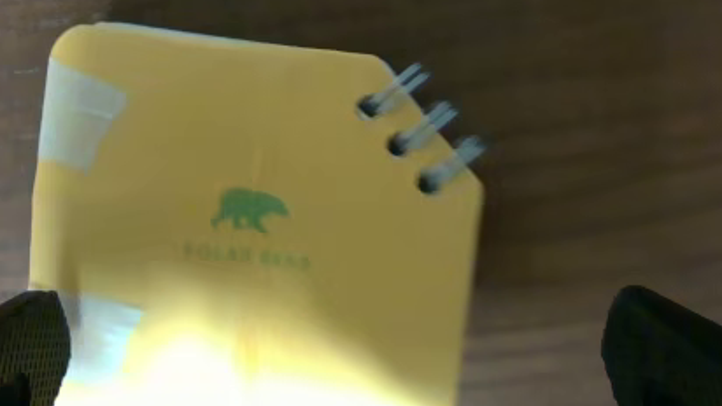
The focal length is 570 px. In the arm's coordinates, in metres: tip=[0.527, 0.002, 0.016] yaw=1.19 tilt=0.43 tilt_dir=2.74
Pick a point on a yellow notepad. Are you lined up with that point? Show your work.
Yellow notepad: at (253, 259)
Spot straight below the gripper: (330, 332)
Offset right in the image ≈ -0.012 m
Offset up in the image ≈ 0.012 m
Image right, in the arm's axes = (cos(yaw), sin(yaw)) = (cos(1.19), sin(1.19)) = (0.372, 0.928)
Image up, in the arm's axes = (-sin(yaw), cos(yaw)) = (-0.928, 0.372)
Move = offset right · image right + offset up · image up = -0.012 · (0.372, 0.928) + 0.012 · (-0.928, 0.372) = (-0.016, -0.007) m
Target = tip + move = (0.527, 0.002) + (-0.016, -0.007) = (0.511, -0.005) m
Distance to move = √((-0.016)² + (-0.007)²) = 0.017 m
Lined up (within 0.02 m)? 0.017 < 0.02, so yes
